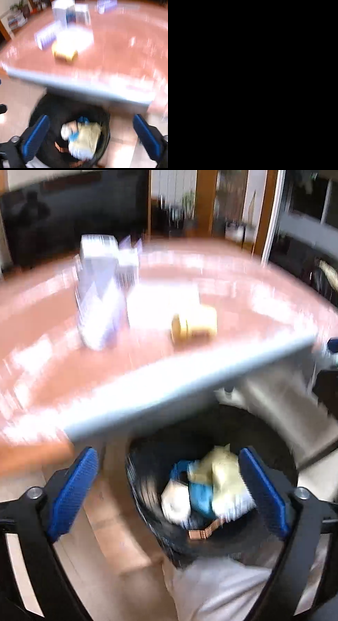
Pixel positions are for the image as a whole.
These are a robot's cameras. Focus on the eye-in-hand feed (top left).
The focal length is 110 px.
(1) How much distance separates the camera from the yellow wrapper near (88, 136)? Use m. Tell me briefly.
Solution: Roughly 0.313 m.
(2) Could you check which is nearer to the camera, the black-lined trash bin near (43, 109) or the white paper wad near (66, 131)? Tell me briefly.
Solution: The black-lined trash bin, I think.
(3) Estimate depth: point (114, 72). Use m. Tell me briefly.
Solution: About 0.174 m from the camera.
